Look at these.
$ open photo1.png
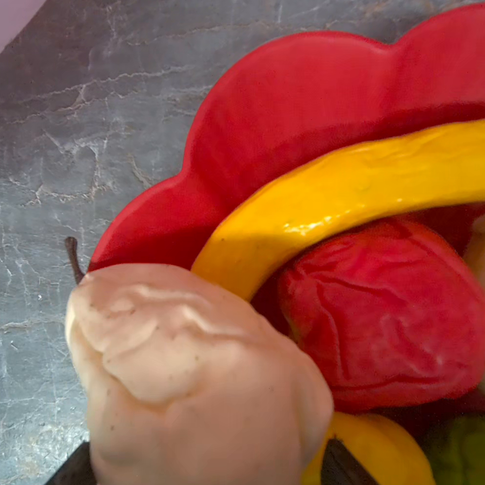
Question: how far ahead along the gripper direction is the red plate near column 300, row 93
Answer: Around 8.5 cm.

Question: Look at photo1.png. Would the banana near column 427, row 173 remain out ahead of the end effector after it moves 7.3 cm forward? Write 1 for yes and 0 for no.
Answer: 0

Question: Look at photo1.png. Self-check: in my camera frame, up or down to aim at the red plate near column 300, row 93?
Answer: Up.

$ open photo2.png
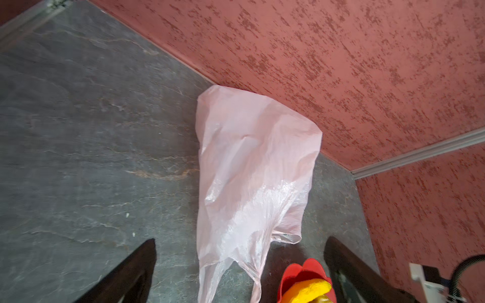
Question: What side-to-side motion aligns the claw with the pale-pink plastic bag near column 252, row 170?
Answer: 2.2 cm to the right.

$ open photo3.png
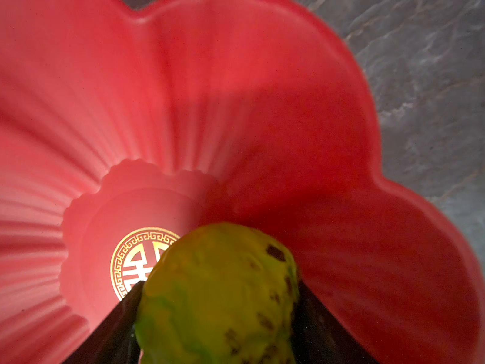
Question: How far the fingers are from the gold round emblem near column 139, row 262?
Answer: Around 5.7 cm.

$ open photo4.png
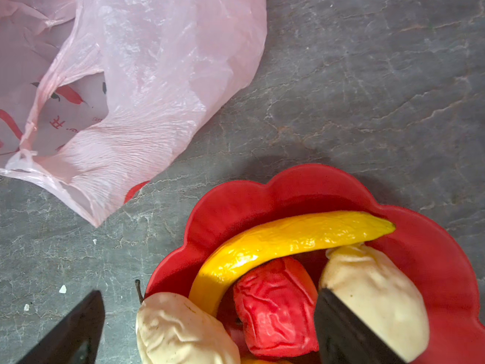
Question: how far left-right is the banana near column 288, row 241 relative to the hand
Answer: 6.7 cm to the right.

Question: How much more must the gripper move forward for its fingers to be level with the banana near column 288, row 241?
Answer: Around 8.6 cm.

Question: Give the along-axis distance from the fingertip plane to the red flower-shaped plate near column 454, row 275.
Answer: Around 6.2 cm.

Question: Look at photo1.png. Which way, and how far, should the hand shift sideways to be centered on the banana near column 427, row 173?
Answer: 7.6 cm to the right.

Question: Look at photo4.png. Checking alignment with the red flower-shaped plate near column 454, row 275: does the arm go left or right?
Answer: Right.

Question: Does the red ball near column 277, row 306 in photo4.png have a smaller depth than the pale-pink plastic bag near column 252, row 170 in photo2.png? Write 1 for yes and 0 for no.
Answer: 1

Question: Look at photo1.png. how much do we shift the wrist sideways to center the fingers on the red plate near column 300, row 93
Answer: 3.9 cm to the right.

